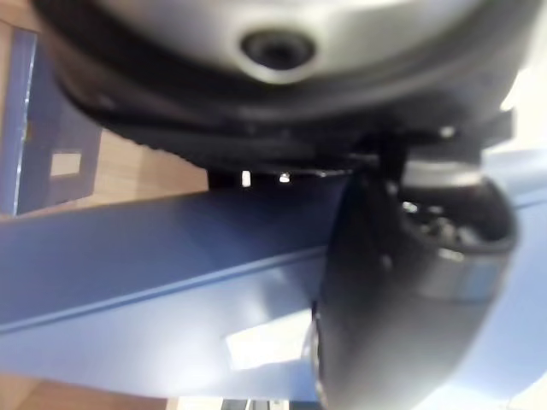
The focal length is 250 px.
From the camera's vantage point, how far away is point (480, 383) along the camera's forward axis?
0.432 feet

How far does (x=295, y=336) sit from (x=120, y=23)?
8.8cm

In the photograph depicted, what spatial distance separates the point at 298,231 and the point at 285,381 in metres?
0.065

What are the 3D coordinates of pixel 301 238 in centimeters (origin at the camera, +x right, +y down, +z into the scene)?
(0.5, 0.5, 7.3)

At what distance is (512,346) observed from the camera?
0.385ft

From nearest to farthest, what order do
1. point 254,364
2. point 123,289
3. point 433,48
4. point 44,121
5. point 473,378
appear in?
point 433,48, point 123,289, point 254,364, point 473,378, point 44,121

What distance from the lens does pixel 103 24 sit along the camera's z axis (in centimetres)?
3.8

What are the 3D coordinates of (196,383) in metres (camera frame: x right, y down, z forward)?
(-0.032, 0.060, 0.093)

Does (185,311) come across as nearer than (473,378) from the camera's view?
Yes

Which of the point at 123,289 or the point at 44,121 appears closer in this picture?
the point at 123,289

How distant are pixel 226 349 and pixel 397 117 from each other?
8.3cm

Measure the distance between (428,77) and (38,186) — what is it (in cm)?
58.4

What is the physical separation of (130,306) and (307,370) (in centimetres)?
6.6

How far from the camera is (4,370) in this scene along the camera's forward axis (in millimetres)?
76

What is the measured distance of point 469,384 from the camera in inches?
5.10

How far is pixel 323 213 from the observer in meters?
0.076

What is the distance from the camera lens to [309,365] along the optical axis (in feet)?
0.306

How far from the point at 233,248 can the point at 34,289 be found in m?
0.059

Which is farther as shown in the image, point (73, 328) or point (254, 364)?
point (254, 364)

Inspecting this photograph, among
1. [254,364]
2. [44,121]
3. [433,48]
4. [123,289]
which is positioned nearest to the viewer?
[433,48]

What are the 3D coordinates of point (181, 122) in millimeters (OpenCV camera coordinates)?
(-18, -17, 46)

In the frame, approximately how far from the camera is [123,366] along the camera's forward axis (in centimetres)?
8.3

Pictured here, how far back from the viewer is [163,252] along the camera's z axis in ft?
0.245
